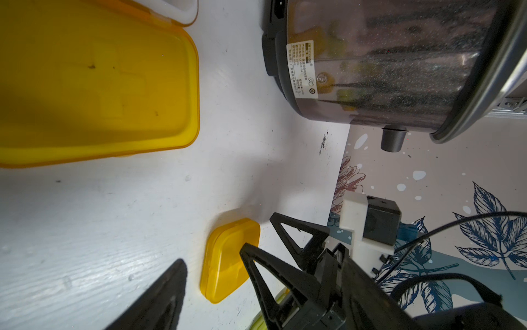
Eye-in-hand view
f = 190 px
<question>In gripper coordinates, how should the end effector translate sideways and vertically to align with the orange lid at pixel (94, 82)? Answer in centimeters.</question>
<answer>left: 8.5 cm, up: 7.9 cm</answer>
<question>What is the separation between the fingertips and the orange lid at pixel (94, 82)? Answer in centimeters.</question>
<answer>12.2 cm</answer>
